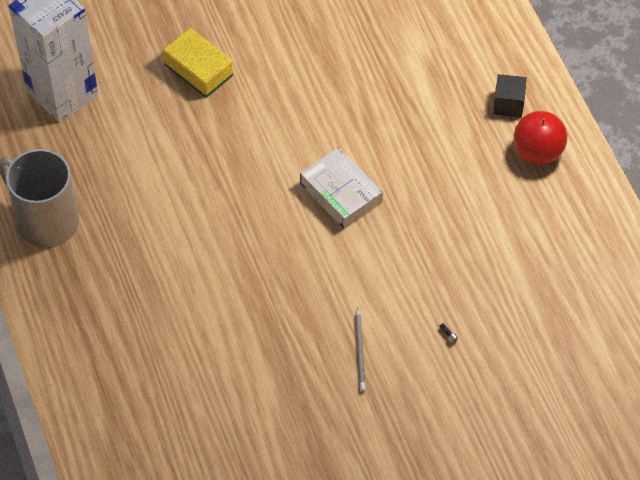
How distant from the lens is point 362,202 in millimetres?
2614

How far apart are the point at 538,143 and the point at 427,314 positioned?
28.6cm

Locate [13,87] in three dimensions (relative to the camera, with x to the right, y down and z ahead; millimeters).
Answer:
(-435, -216, 2744)

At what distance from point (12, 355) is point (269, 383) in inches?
17.82

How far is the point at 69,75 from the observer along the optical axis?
265.0cm

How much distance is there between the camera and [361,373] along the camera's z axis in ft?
8.21

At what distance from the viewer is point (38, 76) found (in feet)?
8.72

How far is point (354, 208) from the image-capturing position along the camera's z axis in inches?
102.70

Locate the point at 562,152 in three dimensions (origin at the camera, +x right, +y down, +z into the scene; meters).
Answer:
(0.333, -0.120, 2.655)

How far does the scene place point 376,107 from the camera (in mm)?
2729

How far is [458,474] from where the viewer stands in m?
2.44

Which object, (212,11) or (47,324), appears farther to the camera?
(212,11)

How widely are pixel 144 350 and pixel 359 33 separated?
593mm

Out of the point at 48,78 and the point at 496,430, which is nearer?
the point at 496,430

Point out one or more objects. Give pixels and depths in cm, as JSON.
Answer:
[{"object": "box", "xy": [341, 187], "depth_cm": 262.6}, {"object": "block", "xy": [509, 95], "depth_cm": 269.1}]

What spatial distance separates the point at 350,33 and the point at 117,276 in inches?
20.28

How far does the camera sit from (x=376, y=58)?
2.77 meters

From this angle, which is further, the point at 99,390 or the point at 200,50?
the point at 200,50
